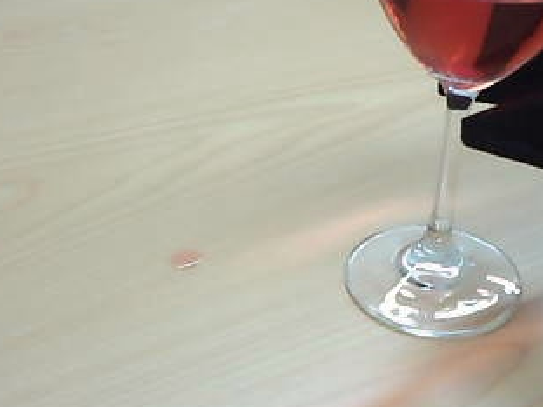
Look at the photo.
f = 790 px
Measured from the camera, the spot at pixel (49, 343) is 12 inches away.
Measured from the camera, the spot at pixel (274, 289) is 13 inches away.
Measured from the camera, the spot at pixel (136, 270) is 13 inches away.
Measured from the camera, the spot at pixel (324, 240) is 14 inches away.
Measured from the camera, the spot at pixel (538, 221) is 14 inches away.
